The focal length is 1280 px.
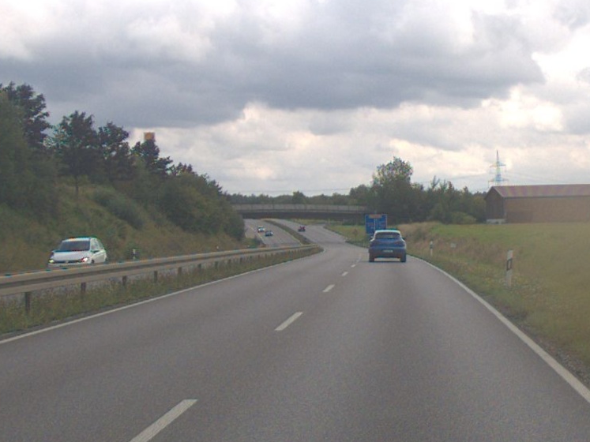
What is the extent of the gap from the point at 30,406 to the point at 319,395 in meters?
2.51

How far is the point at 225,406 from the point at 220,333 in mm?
7598

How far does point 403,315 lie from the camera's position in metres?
22.3

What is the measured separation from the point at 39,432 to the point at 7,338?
28.8 ft

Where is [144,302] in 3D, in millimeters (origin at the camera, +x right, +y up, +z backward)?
(-3109, -1626, -27042)

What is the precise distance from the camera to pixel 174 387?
1245 centimetres

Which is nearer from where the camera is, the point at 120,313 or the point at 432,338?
the point at 432,338

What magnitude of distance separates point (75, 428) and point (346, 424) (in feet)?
6.84

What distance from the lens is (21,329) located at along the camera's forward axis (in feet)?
67.9

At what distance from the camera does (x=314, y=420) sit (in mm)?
10286

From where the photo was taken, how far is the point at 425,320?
20.9 metres

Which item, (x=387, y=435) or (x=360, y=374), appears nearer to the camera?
(x=387, y=435)

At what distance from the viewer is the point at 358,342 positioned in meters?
17.1

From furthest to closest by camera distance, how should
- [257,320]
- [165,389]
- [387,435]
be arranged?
[257,320]
[165,389]
[387,435]

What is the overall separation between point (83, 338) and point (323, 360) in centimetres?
491

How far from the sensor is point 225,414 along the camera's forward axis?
10.6 m

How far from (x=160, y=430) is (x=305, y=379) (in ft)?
11.1

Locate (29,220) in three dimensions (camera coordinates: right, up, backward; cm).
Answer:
(-1642, 1, -8215)

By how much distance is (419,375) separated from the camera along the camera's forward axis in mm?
13246

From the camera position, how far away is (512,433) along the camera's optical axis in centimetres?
937

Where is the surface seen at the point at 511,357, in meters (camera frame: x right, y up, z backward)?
(2.55, -1.54, -14.89)

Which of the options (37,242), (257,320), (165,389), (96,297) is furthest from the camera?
(37,242)

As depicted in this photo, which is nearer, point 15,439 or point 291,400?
point 15,439
